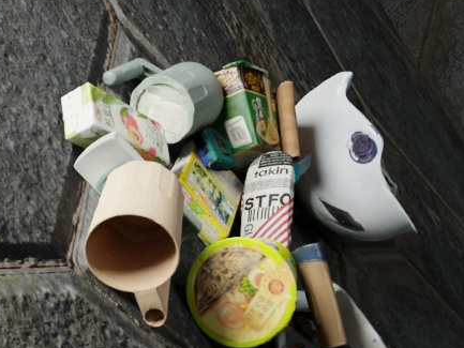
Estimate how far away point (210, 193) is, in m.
1.127
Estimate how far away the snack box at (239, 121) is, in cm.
123.9
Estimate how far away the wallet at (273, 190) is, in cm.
135.1
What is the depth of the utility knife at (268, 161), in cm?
127.7
